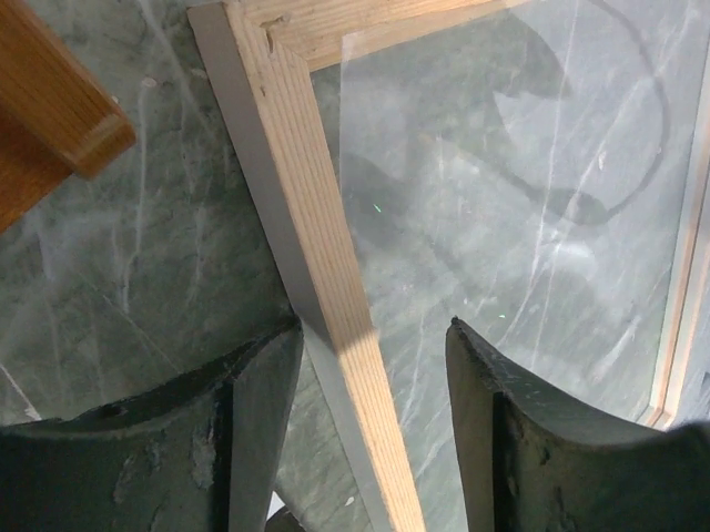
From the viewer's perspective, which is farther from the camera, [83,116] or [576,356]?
[576,356]

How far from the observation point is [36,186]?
0.264ft

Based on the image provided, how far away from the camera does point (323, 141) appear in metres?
0.126

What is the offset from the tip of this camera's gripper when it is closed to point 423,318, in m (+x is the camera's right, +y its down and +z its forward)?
(0.023, 0.003, 0.043)

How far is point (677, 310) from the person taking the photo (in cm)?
41.5

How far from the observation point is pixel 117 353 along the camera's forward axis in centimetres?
12.3

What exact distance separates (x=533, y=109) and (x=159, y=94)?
147 mm

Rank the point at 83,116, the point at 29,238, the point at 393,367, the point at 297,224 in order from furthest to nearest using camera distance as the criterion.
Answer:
the point at 393,367 → the point at 297,224 → the point at 29,238 → the point at 83,116

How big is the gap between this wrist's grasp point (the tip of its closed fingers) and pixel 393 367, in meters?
0.048

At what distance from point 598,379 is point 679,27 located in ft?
0.776

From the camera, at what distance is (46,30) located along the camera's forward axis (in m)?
0.071

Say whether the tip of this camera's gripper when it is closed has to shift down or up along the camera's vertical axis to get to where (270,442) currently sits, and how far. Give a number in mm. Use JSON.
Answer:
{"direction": "down", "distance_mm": 25}

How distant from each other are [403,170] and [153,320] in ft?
0.293

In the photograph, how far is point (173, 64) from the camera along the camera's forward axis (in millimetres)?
110

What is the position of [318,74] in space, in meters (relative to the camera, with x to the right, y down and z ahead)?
(-0.009, -0.052, 0.130)

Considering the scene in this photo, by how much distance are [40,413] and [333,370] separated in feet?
0.254

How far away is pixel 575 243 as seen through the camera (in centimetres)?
25.4

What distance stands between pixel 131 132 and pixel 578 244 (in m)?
0.239

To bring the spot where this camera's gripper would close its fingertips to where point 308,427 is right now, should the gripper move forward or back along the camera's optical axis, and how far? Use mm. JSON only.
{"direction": "forward", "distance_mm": 22}

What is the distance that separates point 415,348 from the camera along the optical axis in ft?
0.642

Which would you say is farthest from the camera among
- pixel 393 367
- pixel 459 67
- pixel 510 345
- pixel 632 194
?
pixel 632 194

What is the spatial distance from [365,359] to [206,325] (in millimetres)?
53

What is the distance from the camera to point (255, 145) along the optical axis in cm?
11.8

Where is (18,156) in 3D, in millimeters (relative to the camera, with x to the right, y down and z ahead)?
(-52, -17, 78)

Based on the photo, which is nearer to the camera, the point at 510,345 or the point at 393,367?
the point at 393,367

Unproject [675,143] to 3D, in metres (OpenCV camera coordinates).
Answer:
(0.210, -0.081, 0.298)
